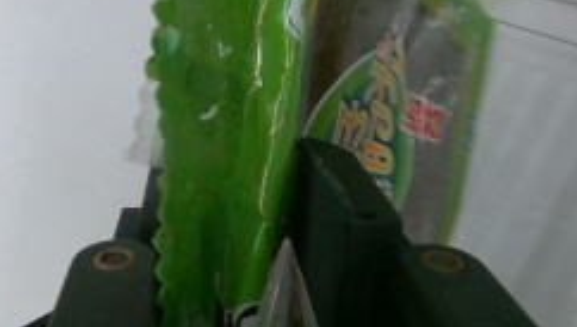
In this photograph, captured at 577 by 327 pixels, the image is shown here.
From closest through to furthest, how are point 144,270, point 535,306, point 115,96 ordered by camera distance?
point 144,270
point 535,306
point 115,96

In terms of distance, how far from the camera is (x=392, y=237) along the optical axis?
0.252 feet

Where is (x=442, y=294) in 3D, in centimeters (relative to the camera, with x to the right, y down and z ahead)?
(2.0, 1.8, 7.2)

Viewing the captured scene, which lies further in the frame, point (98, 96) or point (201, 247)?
point (98, 96)

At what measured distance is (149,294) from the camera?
6.7cm

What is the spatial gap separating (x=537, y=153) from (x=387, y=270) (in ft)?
0.428

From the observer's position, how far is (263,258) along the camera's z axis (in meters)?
0.088

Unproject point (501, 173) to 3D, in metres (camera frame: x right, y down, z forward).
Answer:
(0.072, 0.004, 0.189)

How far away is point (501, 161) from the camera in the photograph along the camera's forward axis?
7.44 inches

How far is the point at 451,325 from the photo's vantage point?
2.59 inches

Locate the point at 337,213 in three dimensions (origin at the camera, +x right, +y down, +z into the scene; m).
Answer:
(0.007, 0.008, 0.080)

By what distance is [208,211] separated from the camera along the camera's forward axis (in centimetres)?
8.5

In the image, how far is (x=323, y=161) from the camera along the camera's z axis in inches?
3.50

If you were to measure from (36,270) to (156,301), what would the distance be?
0.181 metres

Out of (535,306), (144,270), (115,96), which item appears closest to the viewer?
(144,270)

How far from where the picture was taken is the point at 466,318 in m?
0.067

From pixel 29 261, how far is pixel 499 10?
0.215m

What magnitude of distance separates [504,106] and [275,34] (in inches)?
5.01

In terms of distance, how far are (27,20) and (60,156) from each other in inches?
2.54

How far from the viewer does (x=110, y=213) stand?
21.5 centimetres

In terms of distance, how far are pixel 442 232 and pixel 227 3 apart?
0.420 ft

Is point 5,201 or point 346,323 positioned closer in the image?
point 346,323

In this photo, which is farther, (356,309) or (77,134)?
(77,134)
